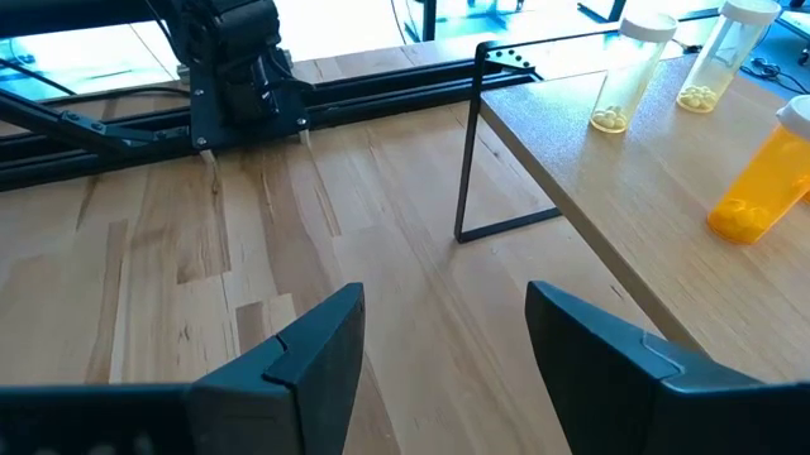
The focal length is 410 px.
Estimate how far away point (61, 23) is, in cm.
63.0
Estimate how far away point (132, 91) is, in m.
0.534
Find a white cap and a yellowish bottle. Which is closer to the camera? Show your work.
White cap: pixel (651, 27), depth ≈ 20.3 cm
Yellowish bottle: pixel (772, 185), depth ≈ 16.7 cm
Compare the depths: 16.7 < 20.3
Answer: yellowish bottle
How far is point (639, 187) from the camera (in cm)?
21.1
